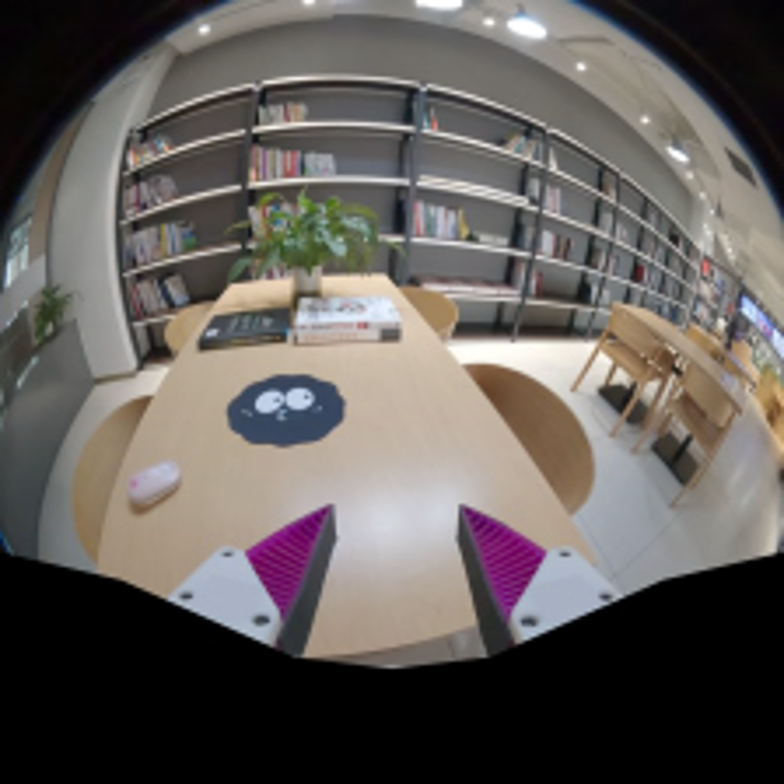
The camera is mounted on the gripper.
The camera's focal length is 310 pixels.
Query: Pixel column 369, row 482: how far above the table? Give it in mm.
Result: Pixel column 369, row 482 is 0 mm above the table.
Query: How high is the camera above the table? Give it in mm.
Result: The camera is 347 mm above the table.
